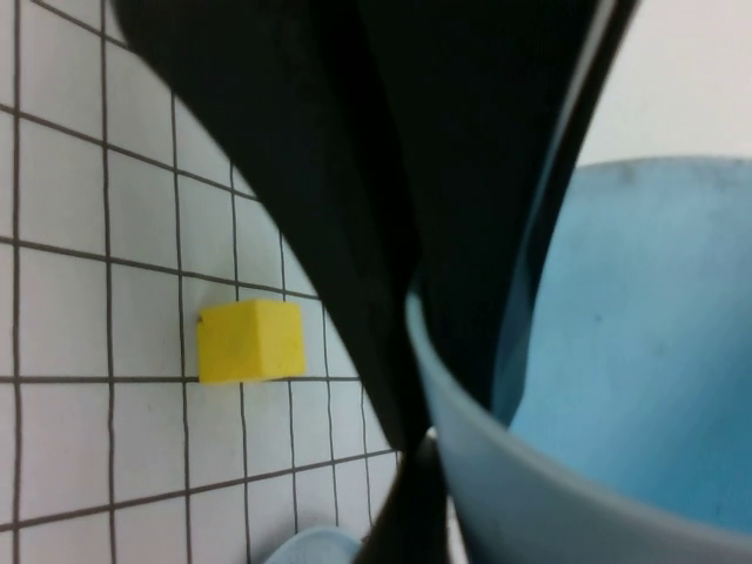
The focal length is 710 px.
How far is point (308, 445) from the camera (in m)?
0.36
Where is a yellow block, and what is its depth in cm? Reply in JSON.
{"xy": [249, 340], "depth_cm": 29.4}
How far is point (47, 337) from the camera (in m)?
0.24
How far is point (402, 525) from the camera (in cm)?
9.2
